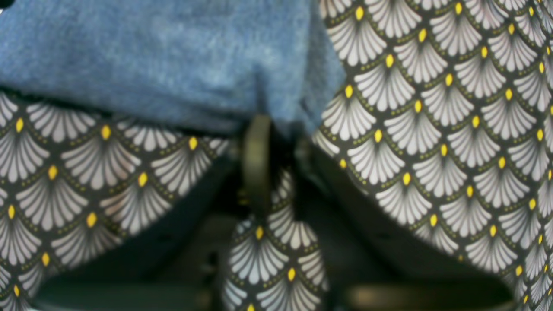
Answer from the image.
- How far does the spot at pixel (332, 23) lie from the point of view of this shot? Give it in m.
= 0.125
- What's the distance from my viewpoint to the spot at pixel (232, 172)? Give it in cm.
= 8.3
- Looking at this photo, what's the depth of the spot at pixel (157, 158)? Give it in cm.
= 11.2
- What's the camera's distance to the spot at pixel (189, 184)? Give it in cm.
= 11.4
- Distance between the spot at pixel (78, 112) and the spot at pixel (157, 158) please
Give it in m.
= 0.040
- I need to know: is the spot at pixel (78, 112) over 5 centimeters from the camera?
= Yes.
